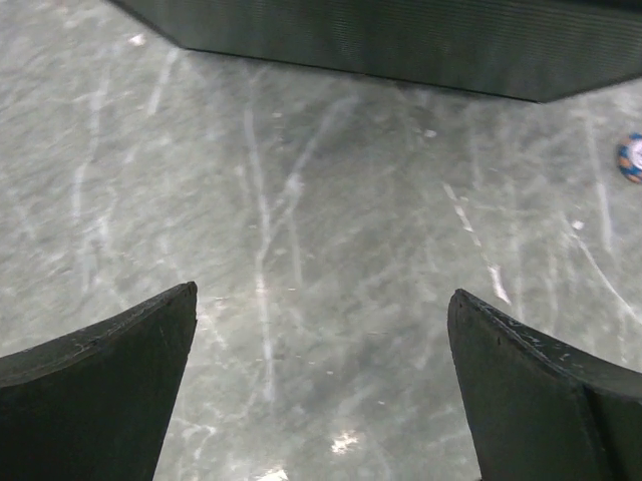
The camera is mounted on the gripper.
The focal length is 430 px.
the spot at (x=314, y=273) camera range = 337 mm.
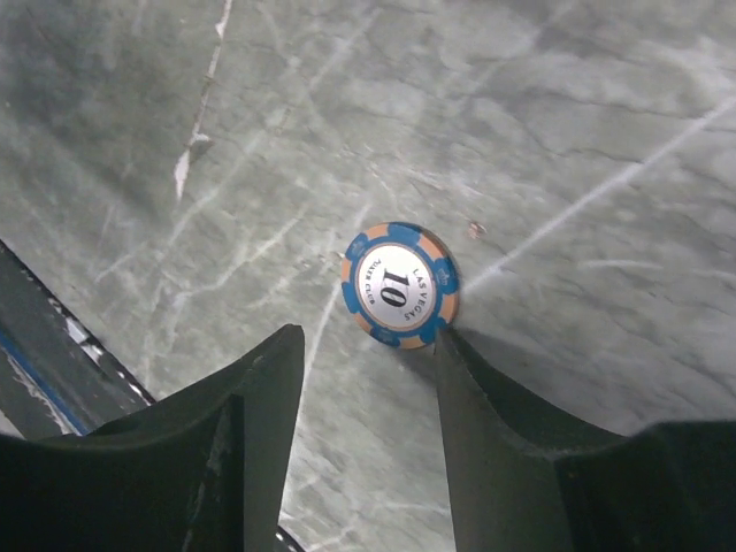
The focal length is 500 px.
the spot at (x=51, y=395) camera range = 296 mm.
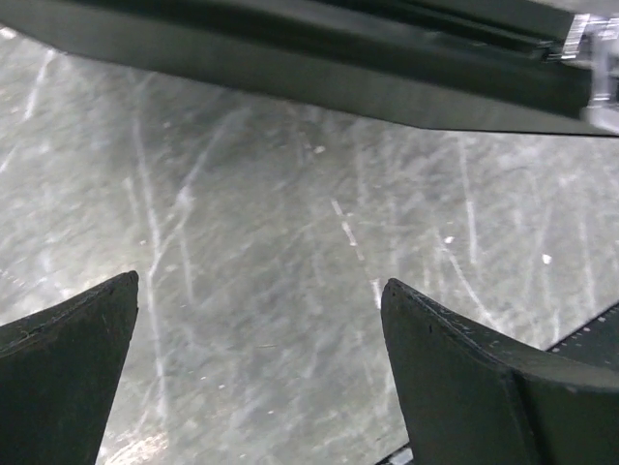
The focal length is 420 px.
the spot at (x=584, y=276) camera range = 427 mm.
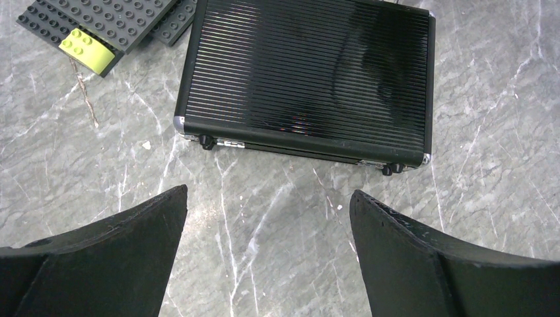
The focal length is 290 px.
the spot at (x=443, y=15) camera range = 441 mm.
